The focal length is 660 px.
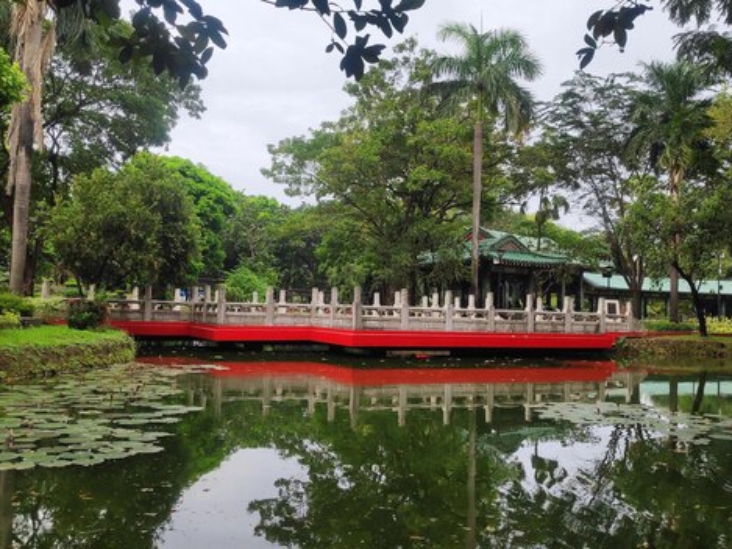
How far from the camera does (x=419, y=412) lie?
11.0 m

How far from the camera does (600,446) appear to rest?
27.7 feet

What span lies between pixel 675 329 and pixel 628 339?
844 cm

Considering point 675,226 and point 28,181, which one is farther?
point 675,226

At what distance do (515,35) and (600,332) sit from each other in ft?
37.5

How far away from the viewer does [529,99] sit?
2442 centimetres

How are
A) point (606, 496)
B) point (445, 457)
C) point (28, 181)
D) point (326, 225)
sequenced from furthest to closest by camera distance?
point (326, 225) → point (28, 181) → point (445, 457) → point (606, 496)

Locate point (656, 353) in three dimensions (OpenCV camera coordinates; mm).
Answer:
(10619, 2887, 24523)

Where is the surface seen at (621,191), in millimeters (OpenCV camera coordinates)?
(12101, -3950, 31656)

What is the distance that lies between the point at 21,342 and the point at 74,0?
12730 millimetres

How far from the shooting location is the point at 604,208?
3181cm

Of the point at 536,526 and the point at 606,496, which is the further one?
the point at 606,496

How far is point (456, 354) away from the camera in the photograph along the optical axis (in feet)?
74.7

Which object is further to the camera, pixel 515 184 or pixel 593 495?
pixel 515 184

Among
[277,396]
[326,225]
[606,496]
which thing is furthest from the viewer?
[326,225]

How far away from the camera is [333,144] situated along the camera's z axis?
27.6 meters

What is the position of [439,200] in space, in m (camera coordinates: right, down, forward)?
(2.97, -3.00, 26.93)

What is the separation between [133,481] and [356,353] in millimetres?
15875

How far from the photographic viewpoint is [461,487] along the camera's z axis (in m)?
6.31

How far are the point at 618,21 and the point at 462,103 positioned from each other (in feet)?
72.5

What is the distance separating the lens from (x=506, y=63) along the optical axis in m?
23.8

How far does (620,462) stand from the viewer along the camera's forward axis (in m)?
7.51

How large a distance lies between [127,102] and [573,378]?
2078 cm
